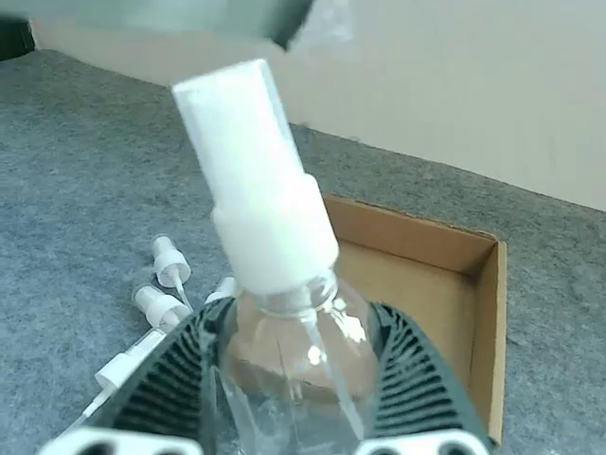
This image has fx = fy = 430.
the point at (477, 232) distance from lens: 31.3 centimeters
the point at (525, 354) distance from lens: 28.4 centimeters
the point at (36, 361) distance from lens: 25.9 centimeters
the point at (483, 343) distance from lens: 26.0 centimeters
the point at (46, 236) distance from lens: 34.3 centimeters
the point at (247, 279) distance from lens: 9.1 centimeters
